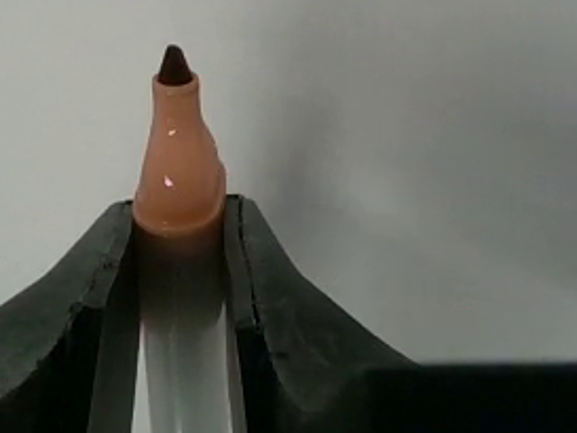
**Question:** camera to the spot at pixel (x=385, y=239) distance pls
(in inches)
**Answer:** 7.2

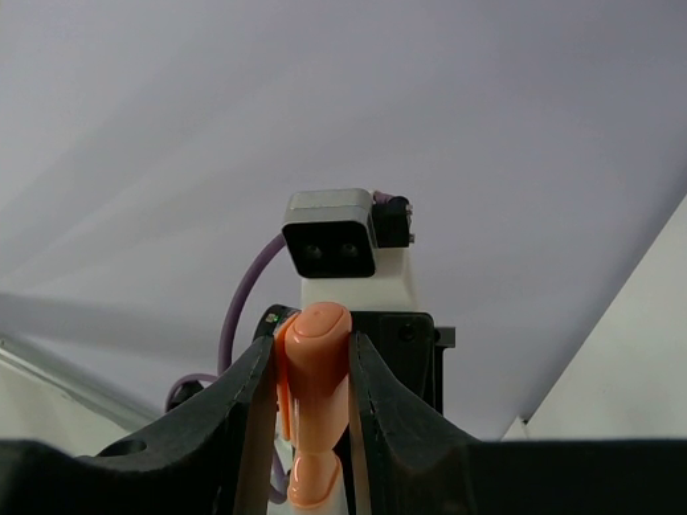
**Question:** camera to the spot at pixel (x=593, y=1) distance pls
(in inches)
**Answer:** 23.3

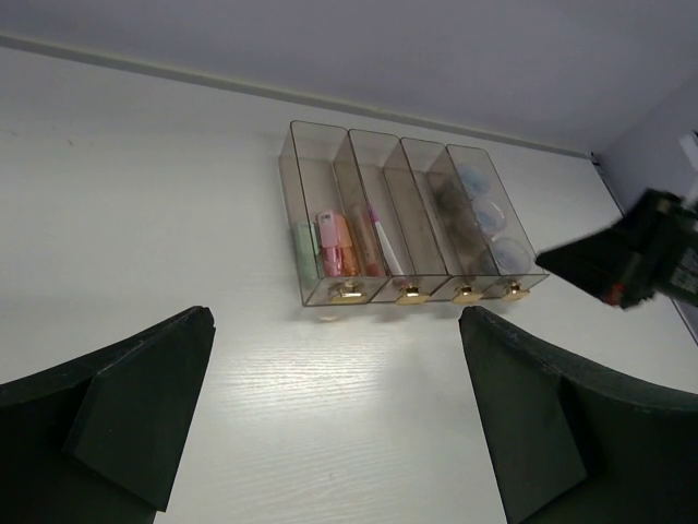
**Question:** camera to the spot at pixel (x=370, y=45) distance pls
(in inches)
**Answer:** 24.4

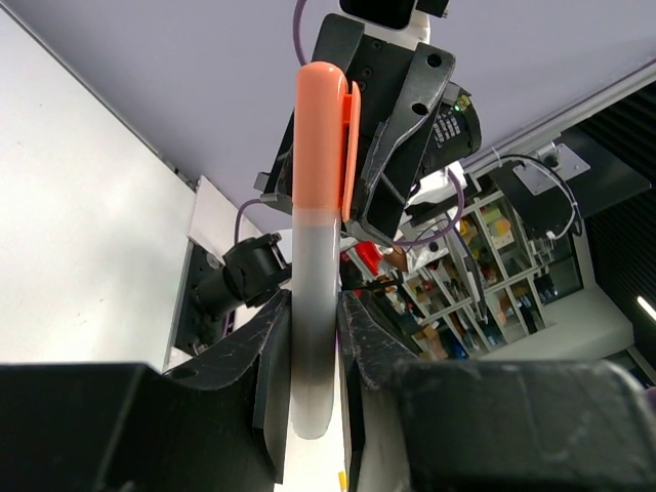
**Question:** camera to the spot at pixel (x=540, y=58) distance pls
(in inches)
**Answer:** 27.9

